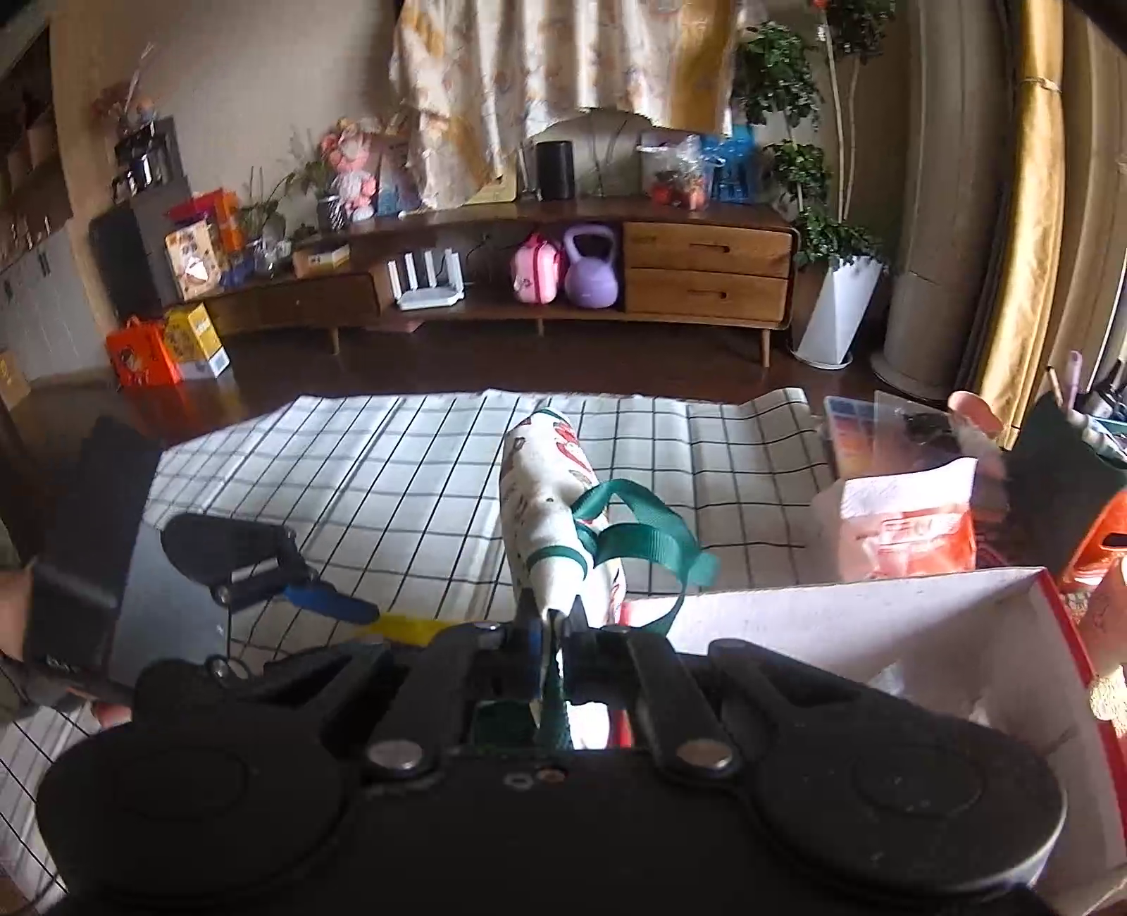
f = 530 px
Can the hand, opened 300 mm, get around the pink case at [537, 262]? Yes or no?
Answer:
yes
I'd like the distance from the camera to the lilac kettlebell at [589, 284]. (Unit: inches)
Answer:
58.0
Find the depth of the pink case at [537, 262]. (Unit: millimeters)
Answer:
1477
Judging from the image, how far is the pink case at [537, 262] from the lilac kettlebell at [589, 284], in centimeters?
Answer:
16.9
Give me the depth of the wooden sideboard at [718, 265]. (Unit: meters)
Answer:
1.348
